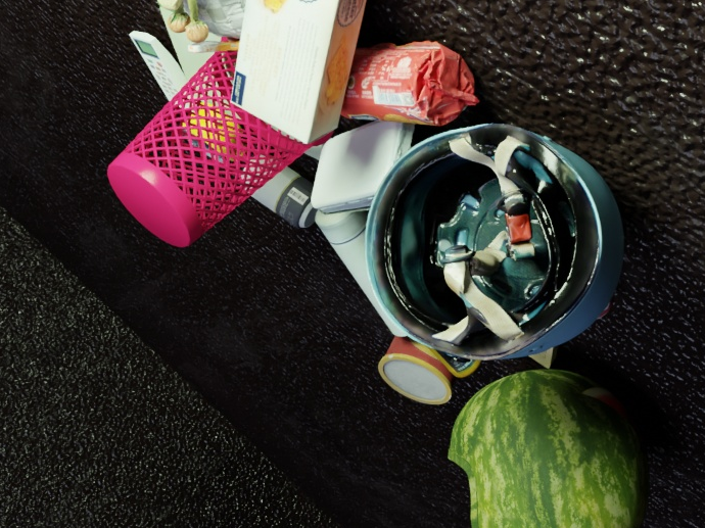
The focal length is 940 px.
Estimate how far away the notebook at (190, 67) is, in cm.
122.5
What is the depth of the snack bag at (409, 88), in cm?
94.3
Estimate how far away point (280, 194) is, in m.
1.293
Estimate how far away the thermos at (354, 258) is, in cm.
130.8
